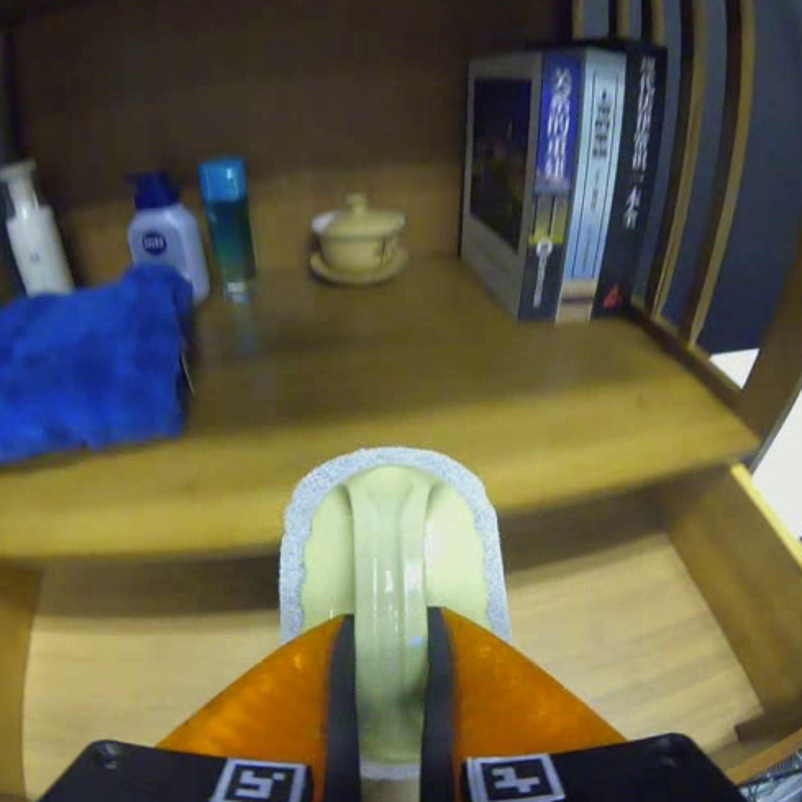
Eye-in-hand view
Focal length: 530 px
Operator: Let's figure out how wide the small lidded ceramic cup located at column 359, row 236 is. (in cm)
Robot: 8.2 cm.
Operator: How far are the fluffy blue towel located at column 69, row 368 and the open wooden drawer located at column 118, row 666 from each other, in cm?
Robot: 22.2 cm.
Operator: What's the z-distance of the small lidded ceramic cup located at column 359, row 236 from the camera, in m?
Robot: 0.424 m.
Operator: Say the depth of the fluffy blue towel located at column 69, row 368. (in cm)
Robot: 26.7 cm.
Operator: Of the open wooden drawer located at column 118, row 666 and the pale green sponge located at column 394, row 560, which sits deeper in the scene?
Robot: The open wooden drawer.
